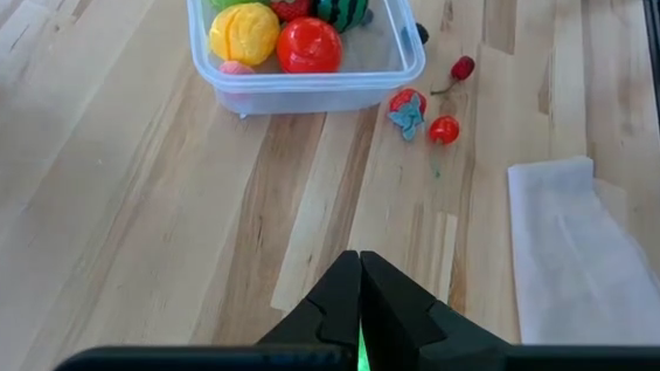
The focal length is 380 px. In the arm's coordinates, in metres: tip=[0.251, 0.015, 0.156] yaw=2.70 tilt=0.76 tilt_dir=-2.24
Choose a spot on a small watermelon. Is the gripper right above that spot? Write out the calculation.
Small watermelon: pixel (345, 12)
Spot straight below the gripper: (296, 322)
Gap right in the picture ~ 0.030 m
Gap up in the picture ~ 0.263 m
Picture right, in the arm's axes = (cos(yaw), sin(yaw)) = (cos(2.70), sin(2.70)) = (-0.904, 0.427)
Picture up, in the arm's axes = (-sin(yaw), cos(yaw)) = (-0.427, -0.904)
Move = gap right * picture right + gap up * picture up = 0.030 * (-0.904, 0.427) + 0.263 * (-0.427, -0.904) = (-0.139, -0.225) m
New position = tip + move = (0.251, 0.015) + (-0.139, -0.225) = (0.112, -0.210) m
Distance to move = sqrt((-0.139)**2 + (-0.225)**2) = 0.264 m
Lined up (within 0.02 m)? 0.264 >= 0.02, so no
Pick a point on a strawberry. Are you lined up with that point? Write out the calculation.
Strawberry: pixel (287, 12)
Spot straight below the gripper: (296, 322)
Gap right in the picture ~ -0.020 m
Gap up in the picture ~ 0.255 m
Picture right, in the arm's axes = (cos(yaw), sin(yaw)) = (cos(2.70), sin(2.70)) = (-0.904, 0.427)
Picture up, in the arm's axes = (-sin(yaw), cos(yaw)) = (-0.427, -0.904)
Move = gap right * picture right + gap up * picture up = -0.020 * (-0.904, 0.427) + 0.255 * (-0.427, -0.904) = (-0.091, -0.239) m
New position = tip + move = (0.251, 0.015) + (-0.091, -0.239) = (0.160, -0.224) m
Distance to move = sqrt((-0.091)**2 + (-0.239)**2) = 0.256 m
Lined up (within 0.02 m)? 0.256 >= 0.02, so no
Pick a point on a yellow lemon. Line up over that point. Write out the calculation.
Yellow lemon: pixel (243, 33)
Spot straight below the gripper: (296, 322)
Gap right in the picture ~ -0.055 m
Gap up in the picture ~ 0.221 m
Picture right, in the arm's axes = (cos(yaw), sin(yaw)) = (cos(2.70), sin(2.70)) = (-0.904, 0.427)
Picture up, in the arm's axes = (-sin(yaw), cos(yaw)) = (-0.427, -0.904)
Move = gap right * picture right + gap up * picture up = -0.055 * (-0.904, 0.427) + 0.221 * (-0.427, -0.904) = (-0.045, -0.223) m
New position = tip + move = (0.251, 0.015) + (-0.045, -0.223) = (0.206, -0.208) m
Distance to move = sqrt((-0.045)**2 + (-0.223)**2) = 0.227 m
Lined up before moving (within 0.02 m)? 0.227 >= 0.02, so no
